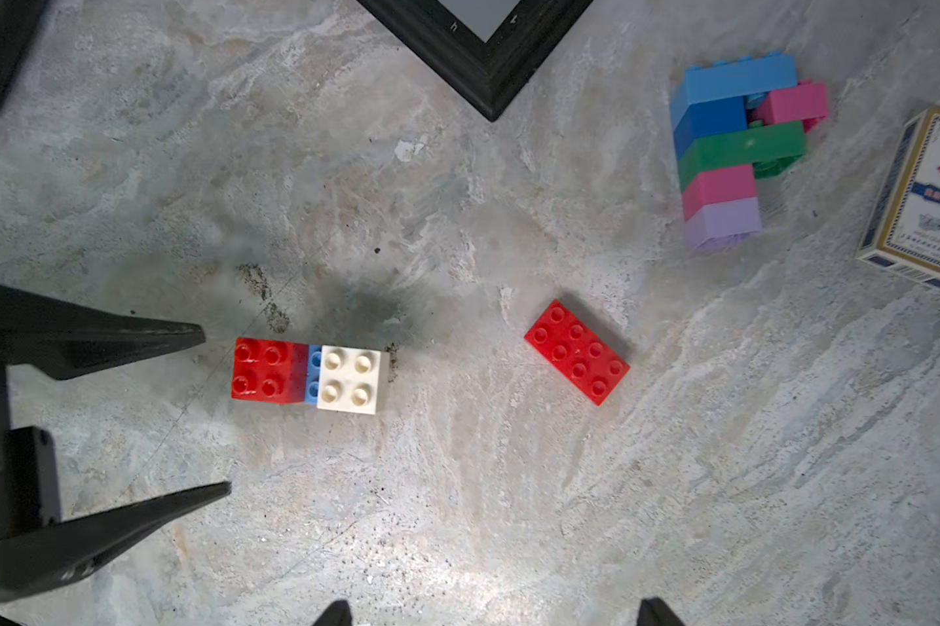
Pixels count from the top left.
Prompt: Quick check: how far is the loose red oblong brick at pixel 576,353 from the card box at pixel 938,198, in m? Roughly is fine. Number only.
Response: 0.23

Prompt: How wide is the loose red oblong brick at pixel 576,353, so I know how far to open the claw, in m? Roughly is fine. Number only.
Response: 0.03

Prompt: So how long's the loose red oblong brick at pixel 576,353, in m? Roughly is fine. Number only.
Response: 0.06

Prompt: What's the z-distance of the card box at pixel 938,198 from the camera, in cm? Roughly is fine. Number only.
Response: 27

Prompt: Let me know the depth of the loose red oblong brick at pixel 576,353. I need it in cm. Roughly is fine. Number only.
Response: 28

